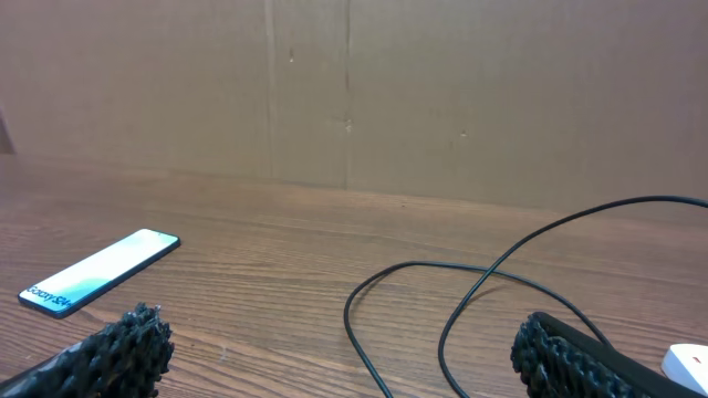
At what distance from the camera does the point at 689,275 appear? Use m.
approximately 0.404 metres

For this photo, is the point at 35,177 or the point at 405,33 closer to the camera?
the point at 405,33

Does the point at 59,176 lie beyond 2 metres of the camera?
no

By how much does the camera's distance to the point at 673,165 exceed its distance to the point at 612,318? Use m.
approximately 0.144 metres

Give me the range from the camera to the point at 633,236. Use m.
approximately 0.483 metres

